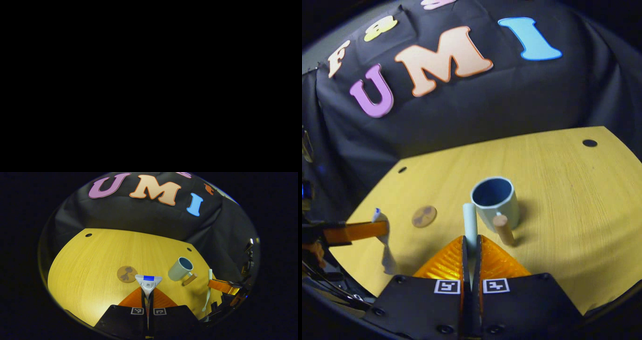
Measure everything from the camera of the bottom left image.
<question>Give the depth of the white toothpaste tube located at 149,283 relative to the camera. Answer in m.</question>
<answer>It's roughly 0.13 meters from the lens.</answer>
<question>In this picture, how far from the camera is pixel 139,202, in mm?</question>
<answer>Maybe 371 millimeters.</answer>
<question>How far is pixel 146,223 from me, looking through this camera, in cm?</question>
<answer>Pixel 146,223 sits about 52 centimeters away.</answer>
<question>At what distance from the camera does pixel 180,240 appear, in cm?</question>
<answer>Maybe 71 centimeters.</answer>
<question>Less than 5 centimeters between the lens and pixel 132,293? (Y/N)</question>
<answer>N</answer>
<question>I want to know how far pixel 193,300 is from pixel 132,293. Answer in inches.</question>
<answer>12 inches</answer>
